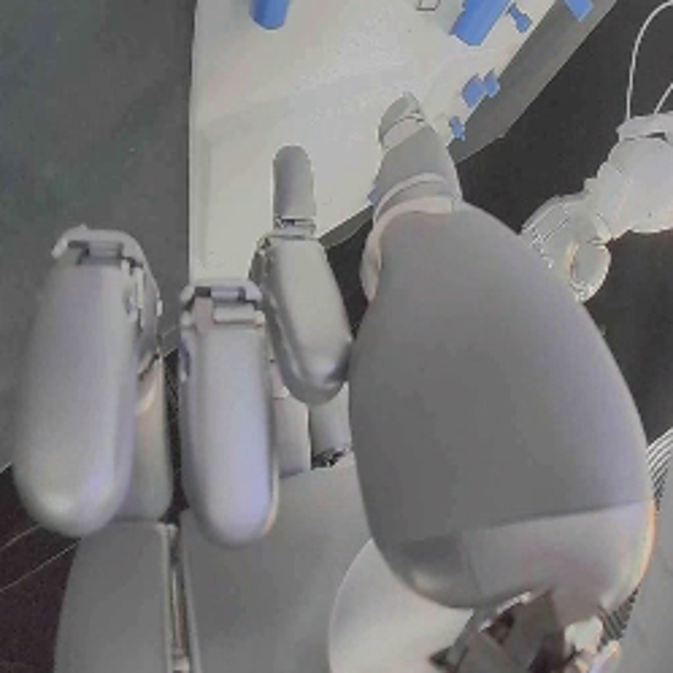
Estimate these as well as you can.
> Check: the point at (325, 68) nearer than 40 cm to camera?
yes
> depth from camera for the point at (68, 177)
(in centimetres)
12.1
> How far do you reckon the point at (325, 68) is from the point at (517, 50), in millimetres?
300
